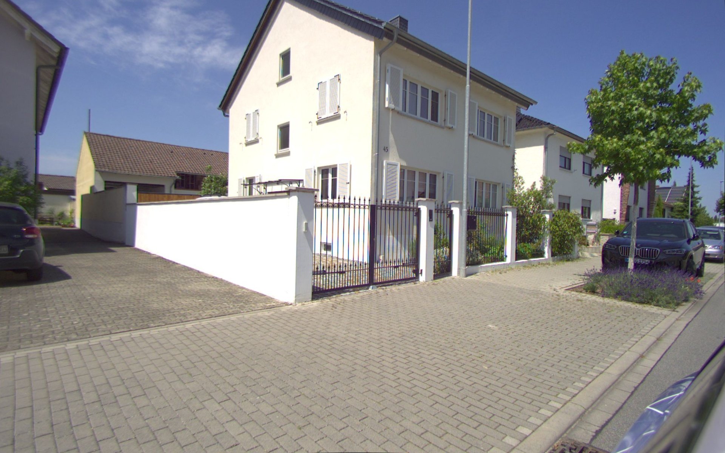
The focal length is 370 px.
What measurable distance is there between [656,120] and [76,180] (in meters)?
35.7

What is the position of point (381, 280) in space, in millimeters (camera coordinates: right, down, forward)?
(482, 1154, 7676)

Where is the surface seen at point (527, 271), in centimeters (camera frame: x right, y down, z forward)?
(476, 133, 1051)

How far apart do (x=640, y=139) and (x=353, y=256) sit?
7.68m

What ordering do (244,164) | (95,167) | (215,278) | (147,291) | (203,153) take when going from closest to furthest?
1. (147,291)
2. (215,278)
3. (244,164)
4. (95,167)
5. (203,153)

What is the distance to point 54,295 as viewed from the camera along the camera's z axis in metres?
6.26

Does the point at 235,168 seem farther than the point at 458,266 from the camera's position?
Yes

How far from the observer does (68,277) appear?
7.76 m

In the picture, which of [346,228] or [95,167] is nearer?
[346,228]

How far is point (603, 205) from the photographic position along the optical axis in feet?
100

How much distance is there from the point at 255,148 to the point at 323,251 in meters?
6.47

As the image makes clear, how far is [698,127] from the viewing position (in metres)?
7.71

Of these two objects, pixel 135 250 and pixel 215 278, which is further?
pixel 135 250

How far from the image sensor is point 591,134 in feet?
27.7

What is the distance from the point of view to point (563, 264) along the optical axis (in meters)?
12.5

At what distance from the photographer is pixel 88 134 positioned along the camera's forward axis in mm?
26168

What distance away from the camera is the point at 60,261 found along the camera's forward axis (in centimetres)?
1008

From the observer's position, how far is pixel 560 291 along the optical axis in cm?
786

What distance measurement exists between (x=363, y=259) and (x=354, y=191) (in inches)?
83.1

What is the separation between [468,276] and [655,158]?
14.8ft

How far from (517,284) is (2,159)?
1428 cm

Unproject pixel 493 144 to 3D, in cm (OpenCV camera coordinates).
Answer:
(583, -321, 1607)

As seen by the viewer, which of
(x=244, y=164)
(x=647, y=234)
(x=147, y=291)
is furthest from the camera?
(x=244, y=164)
